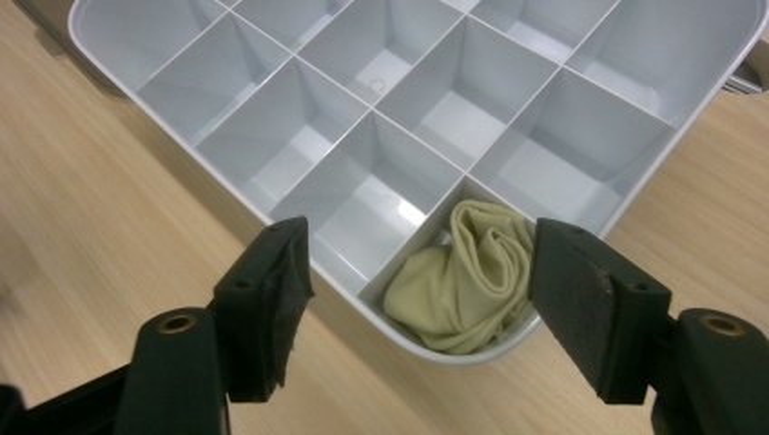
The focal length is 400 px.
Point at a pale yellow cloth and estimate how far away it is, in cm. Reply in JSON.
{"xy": [456, 296], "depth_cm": 18.6}
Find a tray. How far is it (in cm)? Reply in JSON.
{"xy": [367, 111], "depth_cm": 20.7}
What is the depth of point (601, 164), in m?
0.232
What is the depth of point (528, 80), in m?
0.224
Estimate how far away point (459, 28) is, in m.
0.226
